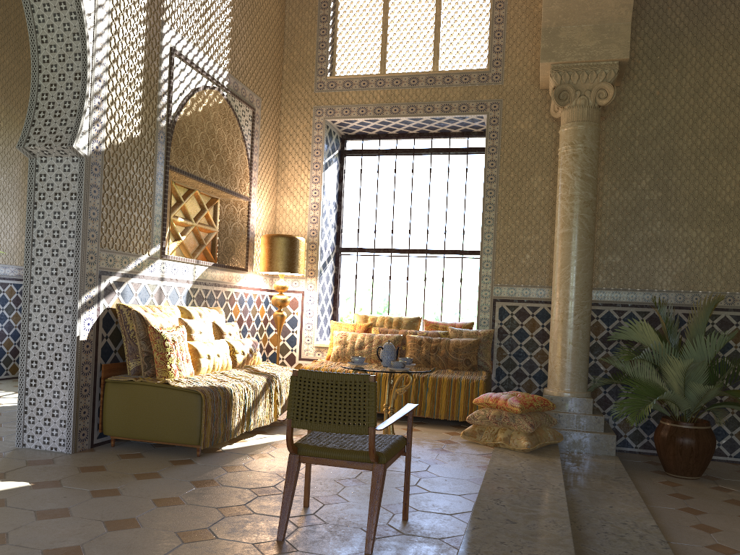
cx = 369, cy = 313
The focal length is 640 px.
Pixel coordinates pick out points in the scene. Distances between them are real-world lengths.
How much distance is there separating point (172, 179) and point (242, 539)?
570 centimetres

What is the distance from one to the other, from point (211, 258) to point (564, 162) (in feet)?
18.0

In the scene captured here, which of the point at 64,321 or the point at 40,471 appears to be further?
the point at 64,321

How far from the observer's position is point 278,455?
23.1ft

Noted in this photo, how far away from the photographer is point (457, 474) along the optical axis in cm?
661

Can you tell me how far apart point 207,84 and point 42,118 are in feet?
9.27

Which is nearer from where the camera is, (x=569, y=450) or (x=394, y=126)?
(x=569, y=450)

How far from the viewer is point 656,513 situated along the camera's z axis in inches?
269

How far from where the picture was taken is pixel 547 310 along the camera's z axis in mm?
10269

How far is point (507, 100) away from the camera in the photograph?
10469mm

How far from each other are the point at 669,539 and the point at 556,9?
23.3 feet

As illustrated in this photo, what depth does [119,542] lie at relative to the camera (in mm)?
4317

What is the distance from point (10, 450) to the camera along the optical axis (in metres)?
6.69

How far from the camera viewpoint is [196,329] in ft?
26.2

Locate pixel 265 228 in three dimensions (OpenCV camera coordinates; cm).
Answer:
(-181, -147, 1110)

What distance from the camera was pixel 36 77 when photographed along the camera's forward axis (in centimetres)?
676

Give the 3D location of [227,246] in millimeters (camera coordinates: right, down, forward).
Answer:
(-2257, -1056, 10168)

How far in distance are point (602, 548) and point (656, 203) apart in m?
6.43

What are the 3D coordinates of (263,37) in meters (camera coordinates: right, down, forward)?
(-1.77, -4.58, 10.64)

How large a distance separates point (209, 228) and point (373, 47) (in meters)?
4.55

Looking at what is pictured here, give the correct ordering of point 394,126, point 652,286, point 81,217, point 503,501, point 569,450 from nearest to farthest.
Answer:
1. point 503,501
2. point 81,217
3. point 569,450
4. point 652,286
5. point 394,126

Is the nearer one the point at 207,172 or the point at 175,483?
the point at 175,483

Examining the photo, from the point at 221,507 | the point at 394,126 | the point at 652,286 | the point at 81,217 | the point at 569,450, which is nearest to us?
the point at 221,507
